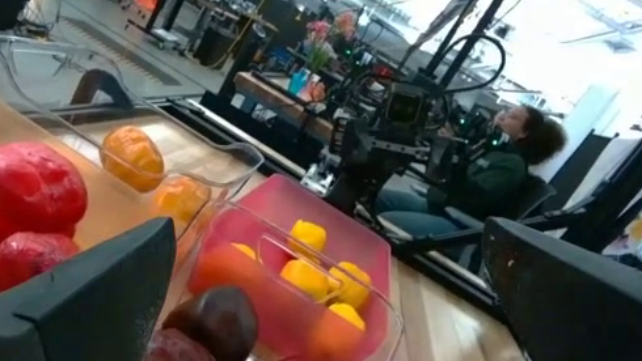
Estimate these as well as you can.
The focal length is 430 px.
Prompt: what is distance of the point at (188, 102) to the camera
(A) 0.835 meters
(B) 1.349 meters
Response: A

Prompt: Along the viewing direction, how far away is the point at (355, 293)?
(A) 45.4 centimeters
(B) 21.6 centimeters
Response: A

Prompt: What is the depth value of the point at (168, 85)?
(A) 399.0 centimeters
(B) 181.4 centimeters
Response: A

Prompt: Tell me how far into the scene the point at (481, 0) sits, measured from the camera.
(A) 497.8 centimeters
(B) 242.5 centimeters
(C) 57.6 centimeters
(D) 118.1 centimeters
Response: B

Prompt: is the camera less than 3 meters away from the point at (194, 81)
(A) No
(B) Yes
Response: A

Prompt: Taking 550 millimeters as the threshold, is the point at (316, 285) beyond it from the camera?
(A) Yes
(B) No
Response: B

